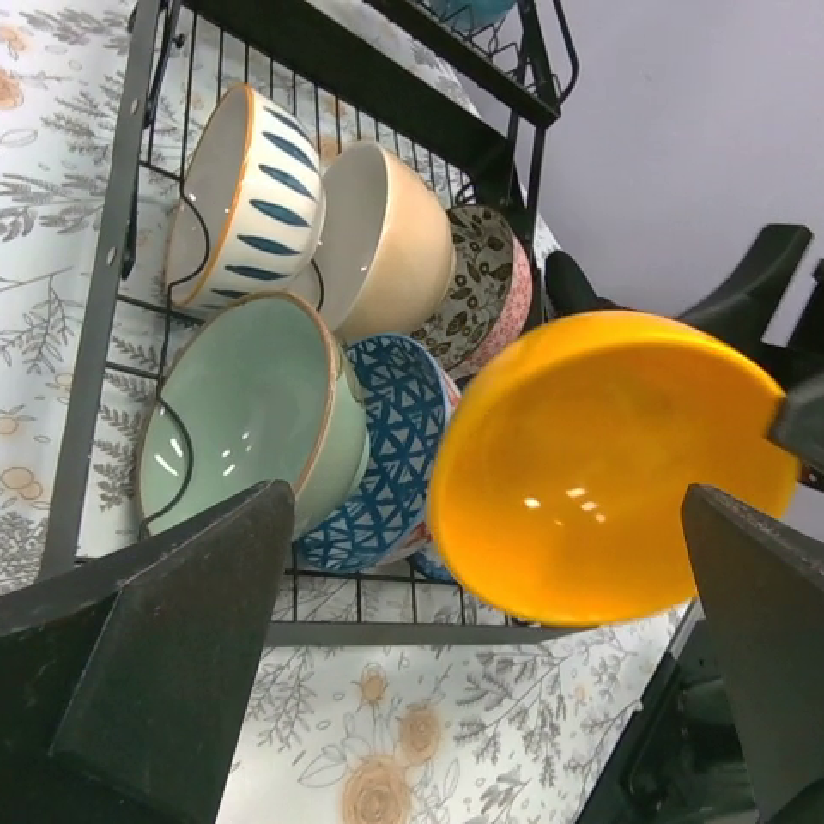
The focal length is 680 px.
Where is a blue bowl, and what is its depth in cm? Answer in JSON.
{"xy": [400, 378], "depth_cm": 35.5}
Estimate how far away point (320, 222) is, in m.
0.32
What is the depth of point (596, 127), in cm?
68.4
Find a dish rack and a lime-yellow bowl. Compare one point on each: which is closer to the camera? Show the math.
Dish rack: pixel (272, 43), depth ≈ 45.9 cm
Lime-yellow bowl: pixel (577, 445), depth ≈ 22.6 cm
Comparison: 22.6 < 45.9
Answer: lime-yellow bowl
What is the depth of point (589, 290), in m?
0.63
